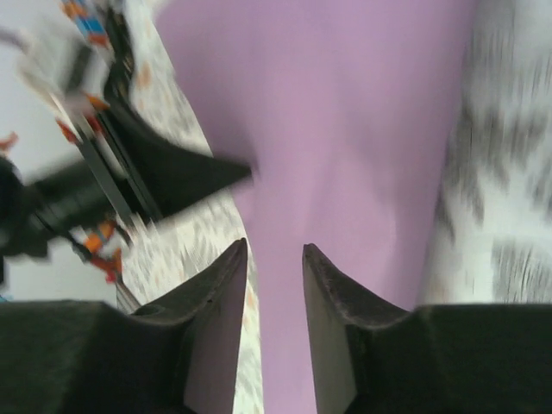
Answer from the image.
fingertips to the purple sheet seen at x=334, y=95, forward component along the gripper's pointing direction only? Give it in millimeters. Something like 128 millimeters.
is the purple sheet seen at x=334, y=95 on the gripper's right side Yes.
